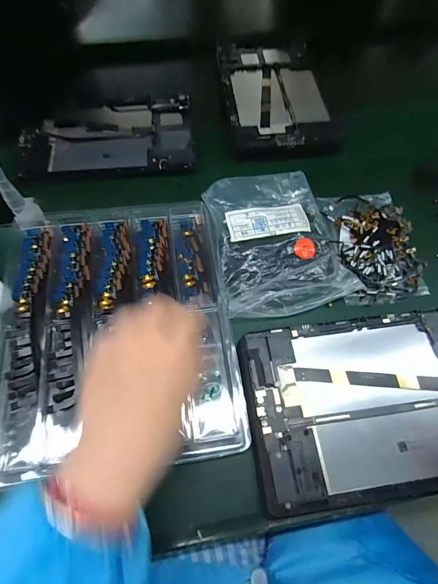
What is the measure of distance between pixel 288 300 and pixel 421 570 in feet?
1.086

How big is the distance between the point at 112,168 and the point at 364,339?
2.165ft

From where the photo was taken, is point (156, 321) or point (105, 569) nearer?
point (105, 569)

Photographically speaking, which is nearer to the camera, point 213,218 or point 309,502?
point 309,502

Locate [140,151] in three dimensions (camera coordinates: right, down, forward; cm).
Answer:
(-10.7, -19.2, 45.5)

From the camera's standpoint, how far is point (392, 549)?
0.381 m

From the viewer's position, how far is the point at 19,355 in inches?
12.28

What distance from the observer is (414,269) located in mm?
388

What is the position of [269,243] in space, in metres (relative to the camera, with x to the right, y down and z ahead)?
(0.058, -0.055, 0.383)

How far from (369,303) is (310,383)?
0.409 feet

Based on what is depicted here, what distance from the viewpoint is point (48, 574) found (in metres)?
0.163

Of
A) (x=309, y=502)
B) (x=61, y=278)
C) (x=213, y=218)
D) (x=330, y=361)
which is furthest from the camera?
(x=330, y=361)

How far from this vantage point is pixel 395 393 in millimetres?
299

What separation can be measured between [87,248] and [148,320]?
179 millimetres

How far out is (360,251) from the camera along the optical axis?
39.3cm

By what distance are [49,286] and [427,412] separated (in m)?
0.378

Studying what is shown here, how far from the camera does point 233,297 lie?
0.360 m

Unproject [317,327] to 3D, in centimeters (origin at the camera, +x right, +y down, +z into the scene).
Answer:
(9.7, 3.5, 33.0)

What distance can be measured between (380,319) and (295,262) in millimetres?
105

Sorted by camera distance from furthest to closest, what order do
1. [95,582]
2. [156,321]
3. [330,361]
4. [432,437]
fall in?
1. [330,361]
2. [432,437]
3. [156,321]
4. [95,582]

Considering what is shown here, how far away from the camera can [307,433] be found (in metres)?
0.287

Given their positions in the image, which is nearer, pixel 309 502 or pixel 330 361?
pixel 309 502

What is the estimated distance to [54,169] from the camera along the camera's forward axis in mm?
441
